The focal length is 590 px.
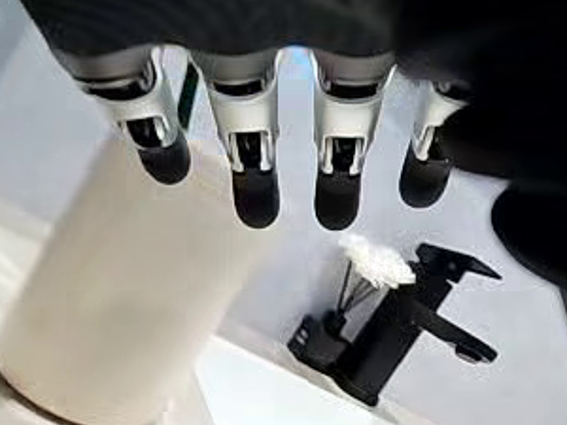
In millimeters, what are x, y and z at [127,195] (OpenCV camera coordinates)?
(-64, -6, 252)

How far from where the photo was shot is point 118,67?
11.2cm

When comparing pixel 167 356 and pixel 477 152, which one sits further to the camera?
pixel 167 356

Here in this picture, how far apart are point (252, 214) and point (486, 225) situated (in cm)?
56.2

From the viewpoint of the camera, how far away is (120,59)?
0.107m

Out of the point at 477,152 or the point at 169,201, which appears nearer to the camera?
the point at 477,152

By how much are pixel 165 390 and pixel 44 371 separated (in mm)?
53

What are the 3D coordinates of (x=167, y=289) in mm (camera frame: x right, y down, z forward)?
(-50, 34, 255)

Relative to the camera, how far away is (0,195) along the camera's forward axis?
0.503 meters

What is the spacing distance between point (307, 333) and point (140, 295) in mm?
397

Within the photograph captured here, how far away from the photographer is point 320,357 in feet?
2.014

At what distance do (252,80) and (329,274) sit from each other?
1.691 ft

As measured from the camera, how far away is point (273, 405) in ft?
1.547

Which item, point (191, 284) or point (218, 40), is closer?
point (218, 40)

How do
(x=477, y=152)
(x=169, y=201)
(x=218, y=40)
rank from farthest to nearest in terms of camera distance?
1. (x=169, y=201)
2. (x=218, y=40)
3. (x=477, y=152)

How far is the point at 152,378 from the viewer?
0.263m

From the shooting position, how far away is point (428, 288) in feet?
1.972

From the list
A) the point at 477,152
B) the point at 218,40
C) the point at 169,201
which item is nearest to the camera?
the point at 477,152

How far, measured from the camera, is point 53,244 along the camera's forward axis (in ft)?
0.872

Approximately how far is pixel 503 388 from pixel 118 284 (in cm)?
63.3

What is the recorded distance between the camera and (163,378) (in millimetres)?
268

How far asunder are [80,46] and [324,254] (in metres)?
0.535

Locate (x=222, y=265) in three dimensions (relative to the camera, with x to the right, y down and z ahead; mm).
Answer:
(-27, 24, 263)
